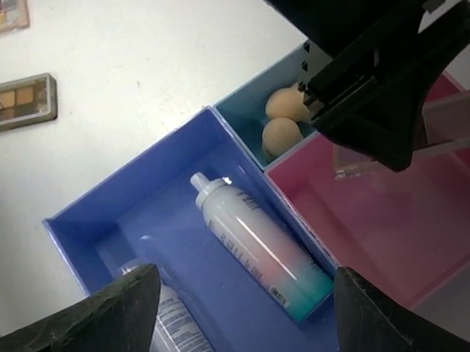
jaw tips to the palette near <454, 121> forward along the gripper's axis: 16.7 centimetres.
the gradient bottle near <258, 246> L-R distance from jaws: 0.2 centimetres right.
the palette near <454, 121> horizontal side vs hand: Right.
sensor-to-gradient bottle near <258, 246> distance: 36.7 centimetres.
